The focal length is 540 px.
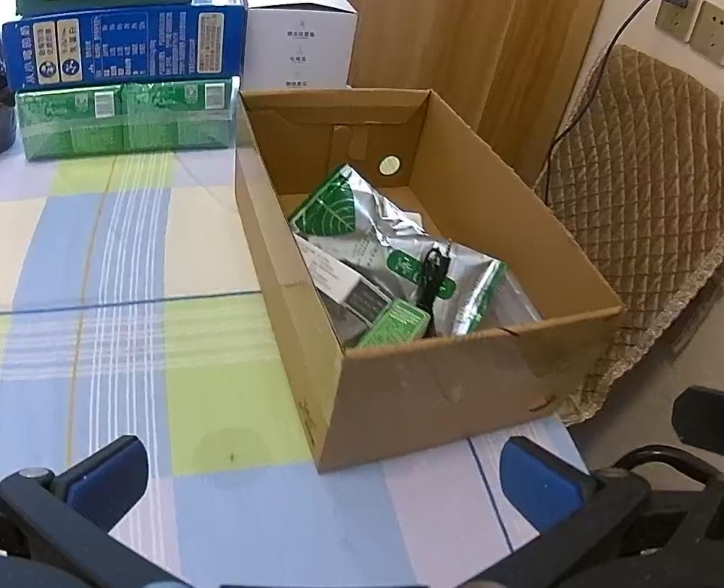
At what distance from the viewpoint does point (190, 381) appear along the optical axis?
399mm

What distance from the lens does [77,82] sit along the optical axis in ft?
1.710

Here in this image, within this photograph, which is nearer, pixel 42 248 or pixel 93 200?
pixel 42 248

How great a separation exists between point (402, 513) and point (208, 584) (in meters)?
0.139

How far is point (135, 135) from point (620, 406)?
939mm

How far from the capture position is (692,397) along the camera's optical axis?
18.9cm

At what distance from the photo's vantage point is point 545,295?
426mm

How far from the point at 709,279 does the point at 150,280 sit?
780 mm

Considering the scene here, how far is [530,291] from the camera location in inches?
17.55

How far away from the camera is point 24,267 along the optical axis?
44.7cm

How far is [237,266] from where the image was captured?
49.8 cm

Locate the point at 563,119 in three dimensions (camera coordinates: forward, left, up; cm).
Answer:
(101.6, -41.7, 35.7)

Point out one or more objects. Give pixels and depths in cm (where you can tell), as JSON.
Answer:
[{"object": "cardboard box", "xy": [429, 311]}, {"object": "tablecloth", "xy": [11, 297], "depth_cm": 42.0}]

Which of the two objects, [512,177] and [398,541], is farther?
[512,177]

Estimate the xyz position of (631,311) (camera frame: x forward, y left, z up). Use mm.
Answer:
(792, -434, -25)

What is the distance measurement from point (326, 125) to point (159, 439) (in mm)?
349

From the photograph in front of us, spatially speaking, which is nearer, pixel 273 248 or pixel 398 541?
pixel 398 541

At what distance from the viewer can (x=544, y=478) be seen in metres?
0.111
